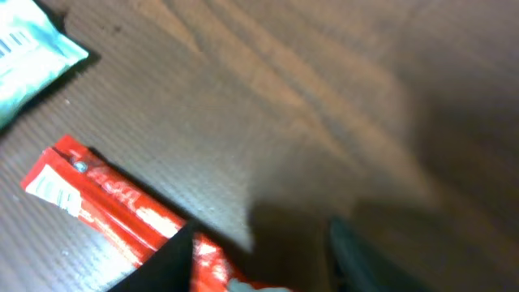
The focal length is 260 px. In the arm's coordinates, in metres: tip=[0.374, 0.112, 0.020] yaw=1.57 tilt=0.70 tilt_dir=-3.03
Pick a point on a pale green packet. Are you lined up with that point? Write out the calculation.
Pale green packet: at (40, 53)
Where the gripper would land if lowered straight down: (262, 235)
Error right in the image ≈ -0.119 m
Error up in the image ≈ 0.092 m
Image right, in the arm's axes = (cos(yaw), sin(yaw)) = (cos(1.57), sin(1.57)) = (0.001, 1.000)
Image up, in the arm's axes = (-sin(yaw), cos(yaw)) = (-1.000, 0.001)
Move = error right * image right + error up * image up = -0.119 * (0.001, 1.000) + 0.092 * (-1.000, 0.001) = (-0.092, -0.119) m
Target = tip + move = (0.374, 0.112) + (-0.092, -0.119) = (0.282, -0.007) m
Distance to move = sqrt((-0.092)^2 + (-0.119)^2) = 0.150 m
Lined up (within 0.02 m)? 0.150 >= 0.02, so no
